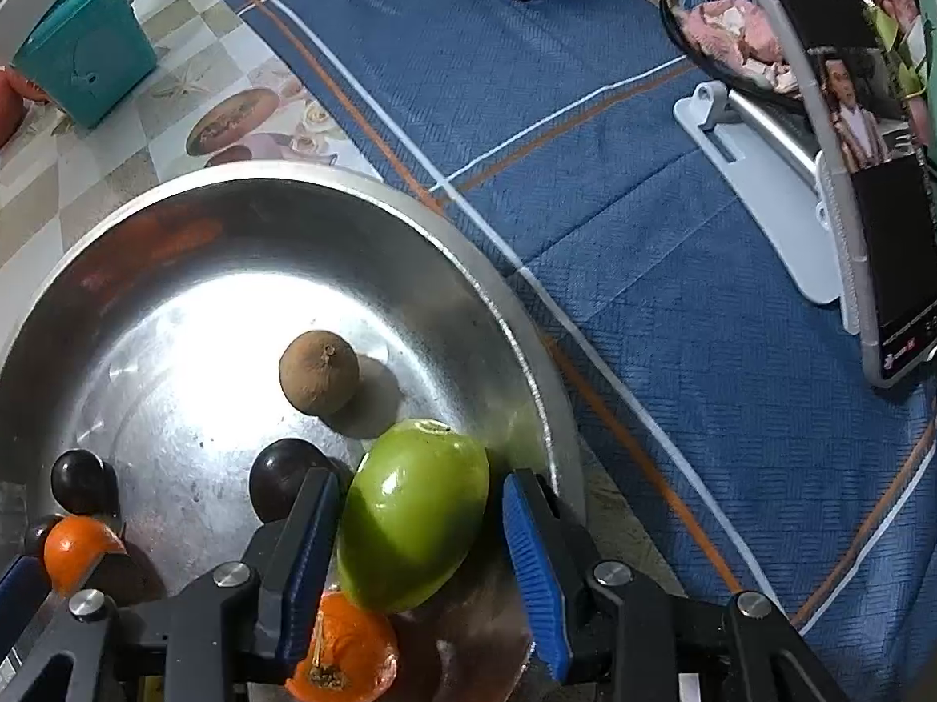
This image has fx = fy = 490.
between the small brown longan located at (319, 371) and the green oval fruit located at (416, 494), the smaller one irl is the small brown longan.
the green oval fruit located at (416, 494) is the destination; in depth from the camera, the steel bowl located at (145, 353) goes closer
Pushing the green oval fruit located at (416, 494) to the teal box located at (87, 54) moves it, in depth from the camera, farther
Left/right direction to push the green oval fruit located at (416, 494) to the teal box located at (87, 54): left.
